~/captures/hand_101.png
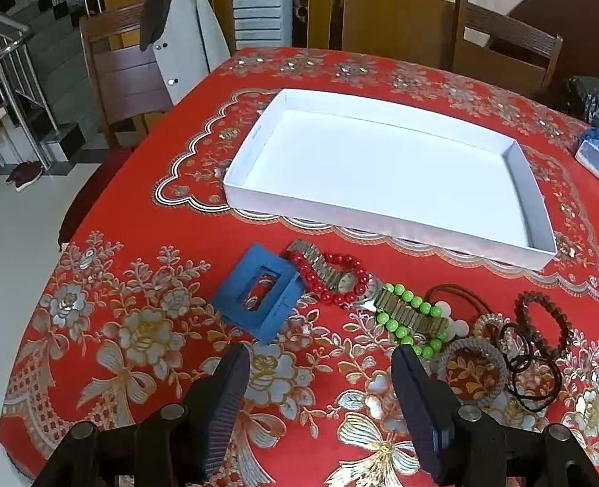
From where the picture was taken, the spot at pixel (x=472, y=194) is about 33.1 centimeters away.
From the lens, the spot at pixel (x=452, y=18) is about 74.3 centimeters away.
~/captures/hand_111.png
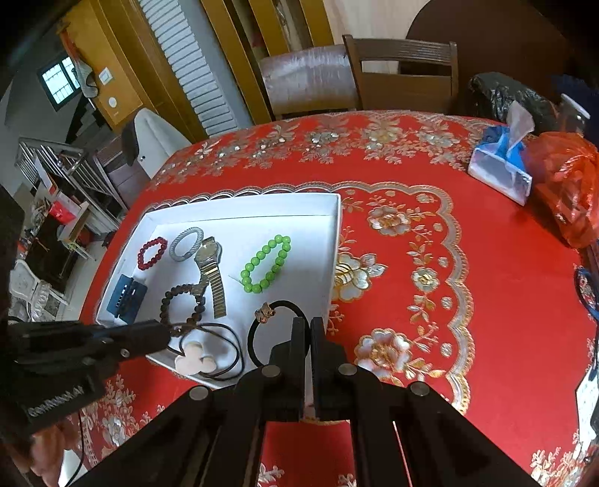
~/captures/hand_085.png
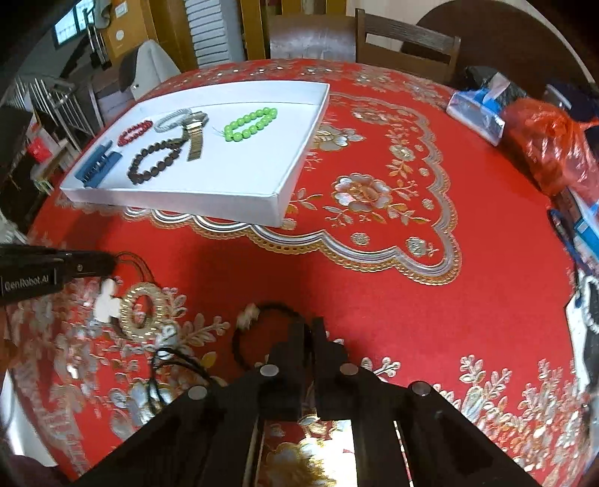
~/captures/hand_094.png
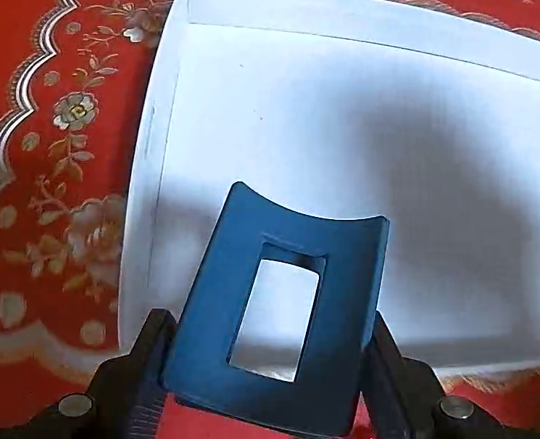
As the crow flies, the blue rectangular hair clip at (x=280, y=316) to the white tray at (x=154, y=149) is 9.8 centimeters.
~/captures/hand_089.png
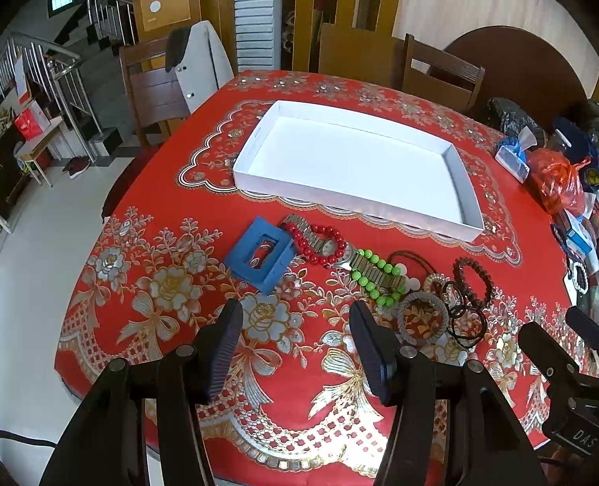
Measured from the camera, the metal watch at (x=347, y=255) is 24.3 centimeters away.
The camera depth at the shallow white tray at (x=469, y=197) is 30.0 centimeters.
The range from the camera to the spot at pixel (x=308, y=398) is 17.9 centimeters.
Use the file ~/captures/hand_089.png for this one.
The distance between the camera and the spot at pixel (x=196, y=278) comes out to 23.2 centimeters.
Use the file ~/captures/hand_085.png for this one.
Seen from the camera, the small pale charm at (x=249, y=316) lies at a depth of 13.3 centimeters.
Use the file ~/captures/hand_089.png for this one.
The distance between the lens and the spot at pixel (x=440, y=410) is 17.1 centimeters.
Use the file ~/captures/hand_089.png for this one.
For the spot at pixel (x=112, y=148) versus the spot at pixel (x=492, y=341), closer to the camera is the spot at pixel (x=492, y=341).
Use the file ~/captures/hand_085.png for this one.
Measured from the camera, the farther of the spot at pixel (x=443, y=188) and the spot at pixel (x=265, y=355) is the spot at pixel (x=443, y=188).
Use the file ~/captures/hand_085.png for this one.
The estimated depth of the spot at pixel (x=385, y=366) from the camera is 11.8 centimeters.
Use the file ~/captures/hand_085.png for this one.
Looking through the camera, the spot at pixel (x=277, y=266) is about 14.8 centimeters away.
